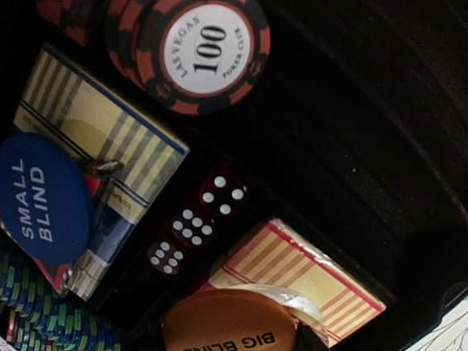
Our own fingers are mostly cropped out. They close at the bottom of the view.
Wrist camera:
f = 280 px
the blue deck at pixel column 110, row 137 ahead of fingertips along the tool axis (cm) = 2.1
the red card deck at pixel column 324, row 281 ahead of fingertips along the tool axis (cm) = 1.0
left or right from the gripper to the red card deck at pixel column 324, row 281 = right
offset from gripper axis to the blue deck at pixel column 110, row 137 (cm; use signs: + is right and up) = [-3.8, 6.7]
